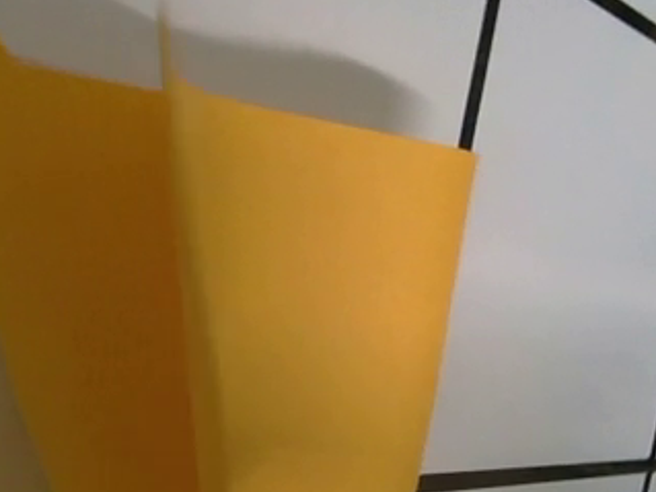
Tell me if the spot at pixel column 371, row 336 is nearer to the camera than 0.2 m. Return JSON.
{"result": true}

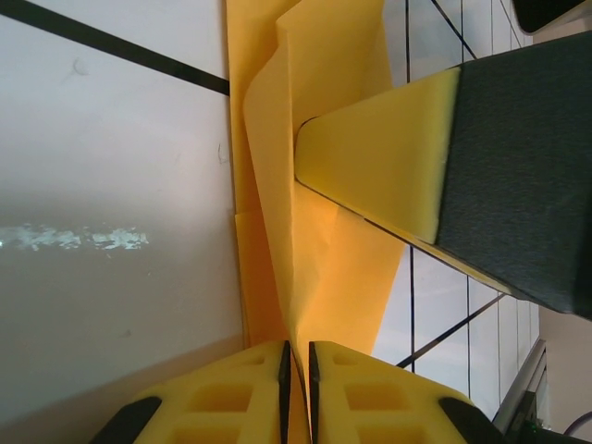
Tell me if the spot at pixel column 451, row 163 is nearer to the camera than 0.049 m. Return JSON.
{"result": false}

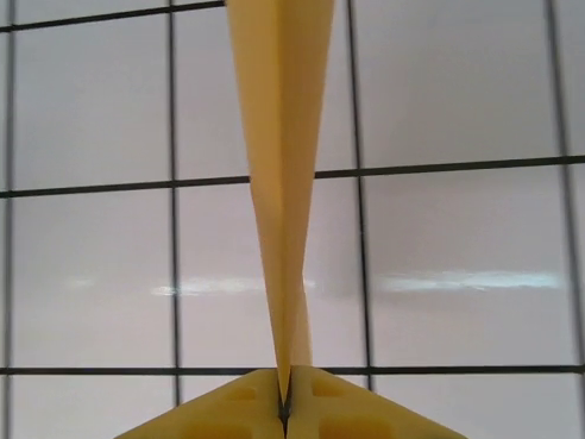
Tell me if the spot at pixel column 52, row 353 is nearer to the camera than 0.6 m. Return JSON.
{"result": true}

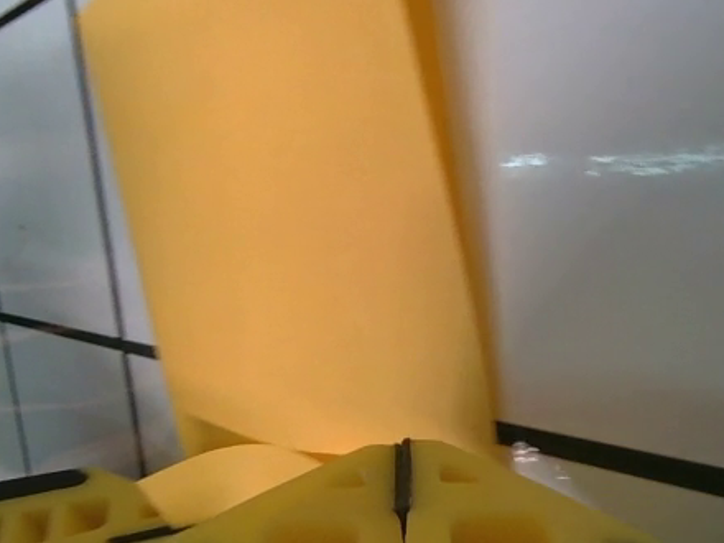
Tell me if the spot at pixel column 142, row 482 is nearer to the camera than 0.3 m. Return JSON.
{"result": true}

